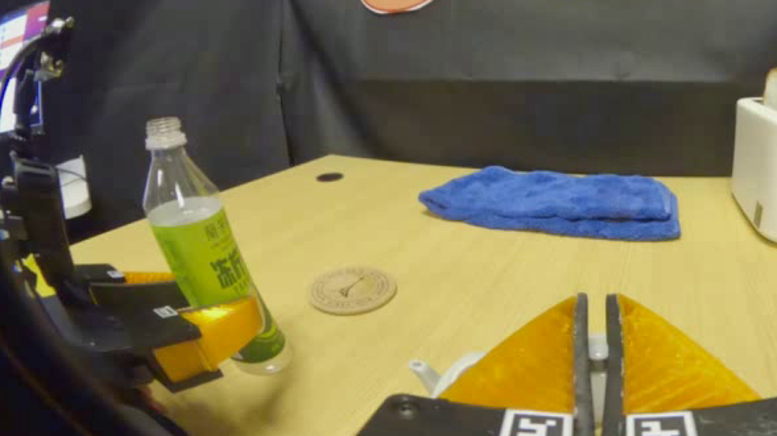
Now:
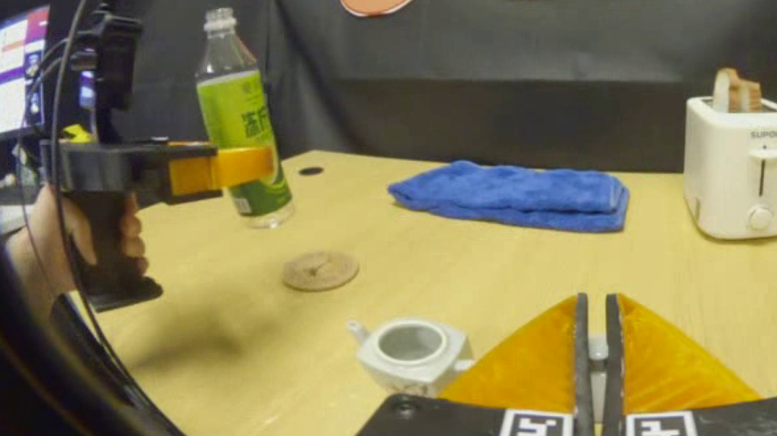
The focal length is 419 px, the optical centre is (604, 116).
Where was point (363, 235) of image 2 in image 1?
[395, 248]
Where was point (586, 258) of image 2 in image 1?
[645, 268]
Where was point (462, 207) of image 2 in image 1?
[503, 216]
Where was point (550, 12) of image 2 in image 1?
[589, 9]
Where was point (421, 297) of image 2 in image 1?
[471, 316]
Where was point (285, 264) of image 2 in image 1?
[312, 282]
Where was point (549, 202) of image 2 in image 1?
[599, 209]
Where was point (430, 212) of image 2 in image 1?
[468, 222]
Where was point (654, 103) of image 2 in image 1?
[697, 104]
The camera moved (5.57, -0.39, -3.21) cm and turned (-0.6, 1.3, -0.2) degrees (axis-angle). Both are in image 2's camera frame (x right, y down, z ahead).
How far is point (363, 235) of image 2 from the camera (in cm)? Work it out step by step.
Match in image 1: (395, 248)
Lens distortion: too large to triangulate
Depth by eye ≈ 46.1 cm
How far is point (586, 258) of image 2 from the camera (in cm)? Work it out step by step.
Match in image 1: (645, 268)
Lens distortion: too large to triangulate
Depth by eye ≈ 44.4 cm
